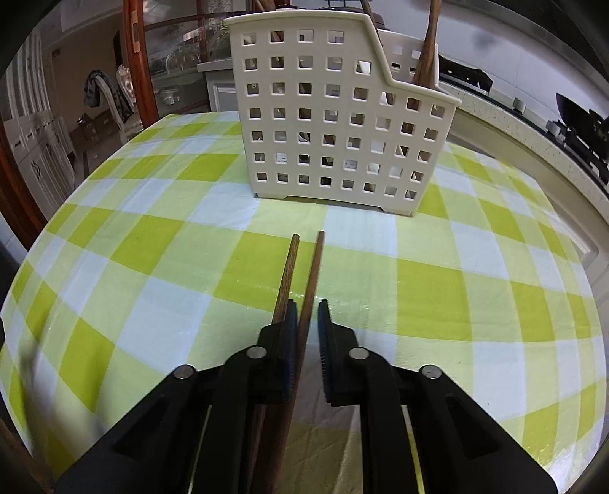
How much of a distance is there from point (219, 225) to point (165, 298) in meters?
0.071

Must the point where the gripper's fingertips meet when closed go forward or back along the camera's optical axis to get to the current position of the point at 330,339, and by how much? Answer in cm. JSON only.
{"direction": "back", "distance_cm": 3.9}

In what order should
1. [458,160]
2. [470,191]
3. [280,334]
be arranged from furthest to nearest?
[458,160] > [470,191] > [280,334]

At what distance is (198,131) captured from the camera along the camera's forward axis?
1.028ft

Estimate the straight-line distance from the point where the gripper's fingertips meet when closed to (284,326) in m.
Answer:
0.034

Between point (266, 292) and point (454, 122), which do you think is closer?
point (266, 292)

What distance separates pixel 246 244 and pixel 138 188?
17.6 cm

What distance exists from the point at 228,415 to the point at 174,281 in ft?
0.391

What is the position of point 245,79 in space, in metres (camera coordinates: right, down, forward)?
(-0.038, -0.109, 0.116)

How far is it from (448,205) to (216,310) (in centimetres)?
22.6

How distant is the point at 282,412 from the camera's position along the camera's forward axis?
3.79 inches

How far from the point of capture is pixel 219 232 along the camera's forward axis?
172mm

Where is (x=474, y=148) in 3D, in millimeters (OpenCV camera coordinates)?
(348, -214, 360)

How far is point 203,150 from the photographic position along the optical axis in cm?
26.5

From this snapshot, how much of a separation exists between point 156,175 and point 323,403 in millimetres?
287

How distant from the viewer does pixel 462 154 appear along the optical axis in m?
0.291

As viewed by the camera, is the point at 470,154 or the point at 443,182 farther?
the point at 470,154

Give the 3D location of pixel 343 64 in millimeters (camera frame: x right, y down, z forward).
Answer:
(22, -107, 102)

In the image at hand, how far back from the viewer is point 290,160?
6.44 inches

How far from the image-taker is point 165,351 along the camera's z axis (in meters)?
0.112

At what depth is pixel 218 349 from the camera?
4.59 inches

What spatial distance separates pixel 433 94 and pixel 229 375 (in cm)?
17.2

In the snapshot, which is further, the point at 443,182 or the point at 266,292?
the point at 443,182

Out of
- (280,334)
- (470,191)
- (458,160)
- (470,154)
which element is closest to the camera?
(280,334)

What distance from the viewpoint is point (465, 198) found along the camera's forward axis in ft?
0.699

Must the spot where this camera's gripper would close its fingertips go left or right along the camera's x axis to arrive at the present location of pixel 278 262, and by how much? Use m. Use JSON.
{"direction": "left", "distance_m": 0.019}

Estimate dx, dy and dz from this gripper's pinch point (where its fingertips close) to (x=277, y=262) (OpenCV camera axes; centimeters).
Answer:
(-2.0, -2.9, 2.6)
